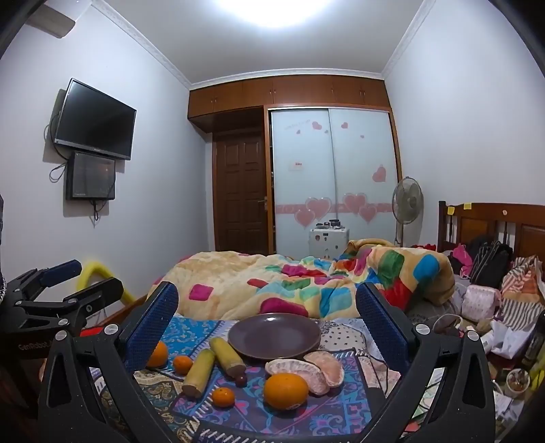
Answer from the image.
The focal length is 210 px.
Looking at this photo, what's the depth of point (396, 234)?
190.5 cm
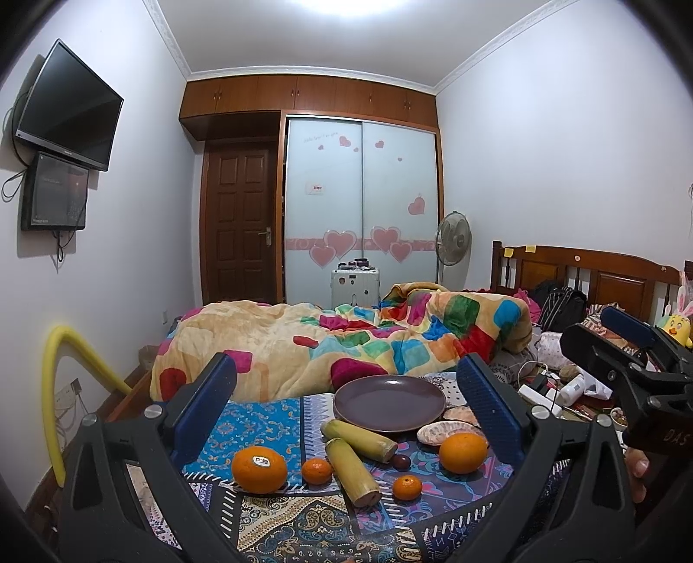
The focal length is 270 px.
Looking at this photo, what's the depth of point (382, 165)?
226.3 cm
